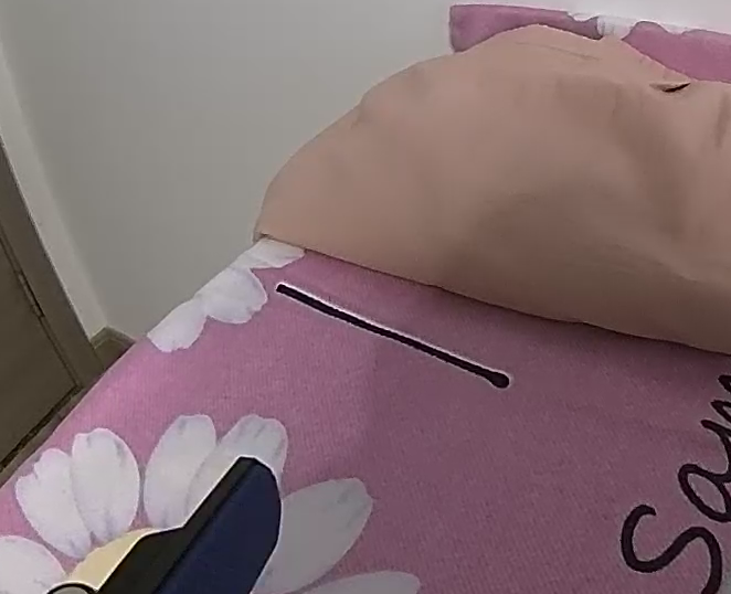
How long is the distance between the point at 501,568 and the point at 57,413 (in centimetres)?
136.1

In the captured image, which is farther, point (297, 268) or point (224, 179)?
point (224, 179)

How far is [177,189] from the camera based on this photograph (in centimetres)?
92.1

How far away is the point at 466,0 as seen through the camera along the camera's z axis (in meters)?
0.493

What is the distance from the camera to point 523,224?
265 mm

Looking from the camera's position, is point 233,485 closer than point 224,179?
Yes

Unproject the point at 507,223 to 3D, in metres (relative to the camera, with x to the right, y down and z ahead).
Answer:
(0.057, -0.030, 0.270)

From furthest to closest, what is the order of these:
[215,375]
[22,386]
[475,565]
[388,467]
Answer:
[22,386] > [215,375] > [388,467] > [475,565]

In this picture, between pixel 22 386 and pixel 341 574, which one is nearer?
pixel 341 574

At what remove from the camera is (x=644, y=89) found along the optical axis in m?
0.304

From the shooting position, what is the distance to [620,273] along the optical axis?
9.30 inches

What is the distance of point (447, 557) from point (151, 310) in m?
1.112

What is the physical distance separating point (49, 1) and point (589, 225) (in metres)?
0.924

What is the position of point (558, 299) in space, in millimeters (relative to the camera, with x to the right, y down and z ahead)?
(73, 1, 251)

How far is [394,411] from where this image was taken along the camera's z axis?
245 millimetres

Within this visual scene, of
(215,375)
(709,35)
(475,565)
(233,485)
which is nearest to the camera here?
(233,485)

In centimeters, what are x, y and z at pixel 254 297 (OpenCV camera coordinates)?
(-5.1, 0.1, 30.8)

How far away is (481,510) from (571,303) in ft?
0.291

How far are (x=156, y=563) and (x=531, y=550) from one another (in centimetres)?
13.4

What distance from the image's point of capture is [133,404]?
266 mm

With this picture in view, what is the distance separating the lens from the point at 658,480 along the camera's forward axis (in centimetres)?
19.9

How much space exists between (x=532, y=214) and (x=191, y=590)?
0.700 ft

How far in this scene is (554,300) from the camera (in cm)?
25.2
